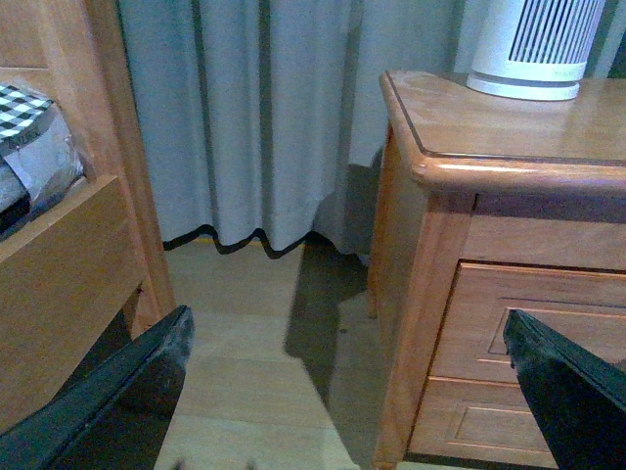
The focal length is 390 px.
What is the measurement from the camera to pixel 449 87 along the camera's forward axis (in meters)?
0.520

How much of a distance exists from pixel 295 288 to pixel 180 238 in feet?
1.250

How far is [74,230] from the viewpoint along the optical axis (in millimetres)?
393

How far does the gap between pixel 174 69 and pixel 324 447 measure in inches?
29.56

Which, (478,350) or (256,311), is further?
(256,311)

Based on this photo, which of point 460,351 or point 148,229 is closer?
point 460,351

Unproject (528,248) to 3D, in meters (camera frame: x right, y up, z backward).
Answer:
(0.176, -0.006, -0.316)

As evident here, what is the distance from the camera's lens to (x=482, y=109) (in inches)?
16.87

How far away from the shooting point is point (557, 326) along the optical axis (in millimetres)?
356

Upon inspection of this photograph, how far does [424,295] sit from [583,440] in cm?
28.5

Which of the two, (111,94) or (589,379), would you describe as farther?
(111,94)

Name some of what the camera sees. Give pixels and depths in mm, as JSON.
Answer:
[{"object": "pale wood floor", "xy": [254, 324], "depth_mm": 804}]

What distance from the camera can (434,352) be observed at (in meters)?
0.394

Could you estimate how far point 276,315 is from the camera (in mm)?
829

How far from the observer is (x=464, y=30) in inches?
26.35

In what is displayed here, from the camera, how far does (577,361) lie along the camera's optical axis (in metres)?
0.078

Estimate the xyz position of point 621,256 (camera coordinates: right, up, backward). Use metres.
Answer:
(0.246, -0.012, -0.308)
